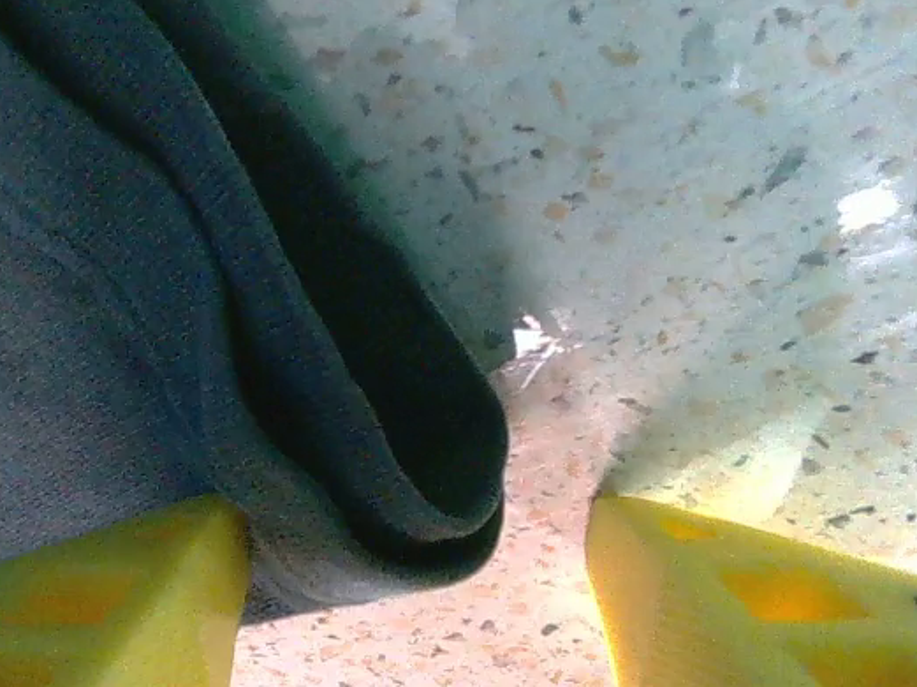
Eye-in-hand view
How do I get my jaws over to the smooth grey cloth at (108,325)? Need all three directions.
Left: 3.7 cm, up: 3.0 cm, forward: 0.2 cm

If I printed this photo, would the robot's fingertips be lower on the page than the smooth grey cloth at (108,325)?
Yes

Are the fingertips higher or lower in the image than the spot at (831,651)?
Higher

